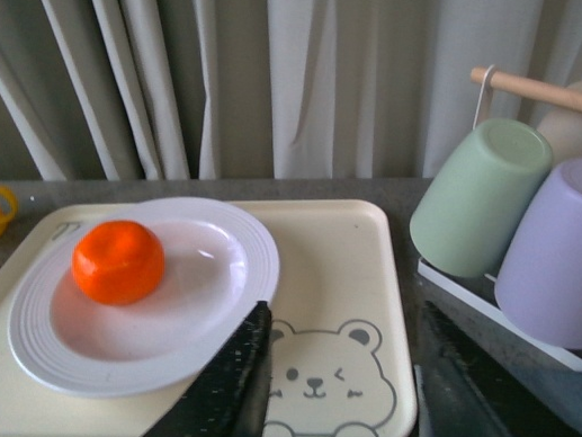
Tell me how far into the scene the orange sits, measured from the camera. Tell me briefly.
Around 363 millimeters.

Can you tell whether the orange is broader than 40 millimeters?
Yes.

